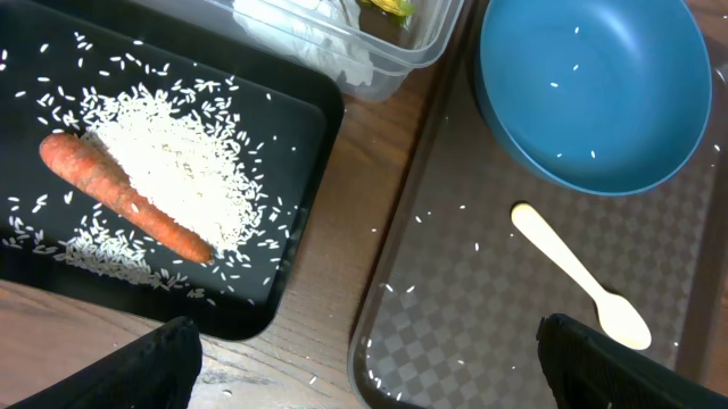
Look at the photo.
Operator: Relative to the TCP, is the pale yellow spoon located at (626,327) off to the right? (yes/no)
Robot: Yes.
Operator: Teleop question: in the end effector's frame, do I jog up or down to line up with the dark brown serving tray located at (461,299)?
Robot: Down.
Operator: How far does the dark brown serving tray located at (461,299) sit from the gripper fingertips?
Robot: Approximately 218 mm.
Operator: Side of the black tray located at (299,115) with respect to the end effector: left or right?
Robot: Left.
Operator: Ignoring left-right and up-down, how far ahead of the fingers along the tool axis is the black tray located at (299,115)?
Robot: Approximately 218 mm.
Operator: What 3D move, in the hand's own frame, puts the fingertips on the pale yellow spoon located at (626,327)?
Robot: Right by 221 mm, down by 159 mm and forward by 163 mm.
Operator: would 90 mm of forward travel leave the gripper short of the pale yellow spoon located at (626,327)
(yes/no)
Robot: Yes.
